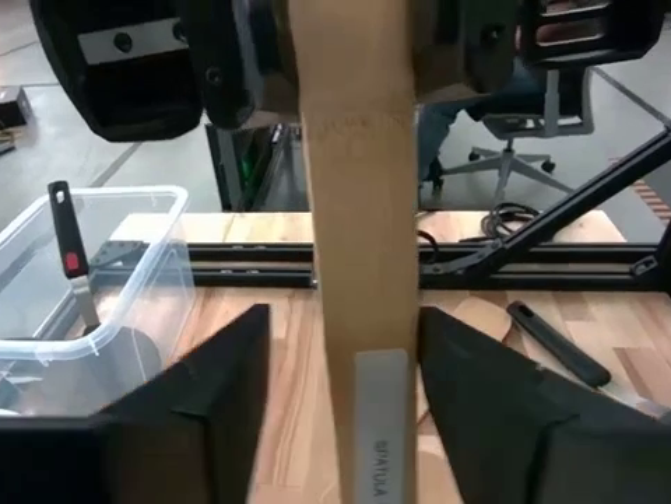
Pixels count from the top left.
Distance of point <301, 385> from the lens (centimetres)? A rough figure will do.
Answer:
Approximately 48 cm.
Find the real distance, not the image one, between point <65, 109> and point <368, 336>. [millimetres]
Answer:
Roughly 4840 mm.
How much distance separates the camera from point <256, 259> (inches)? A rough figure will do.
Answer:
Roughly 26 in from the viewpoint.
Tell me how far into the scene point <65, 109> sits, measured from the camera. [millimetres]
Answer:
That's 4011 mm.
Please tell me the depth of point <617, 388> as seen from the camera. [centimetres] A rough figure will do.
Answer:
The depth is 46 cm.
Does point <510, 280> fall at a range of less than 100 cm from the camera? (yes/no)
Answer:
Yes.
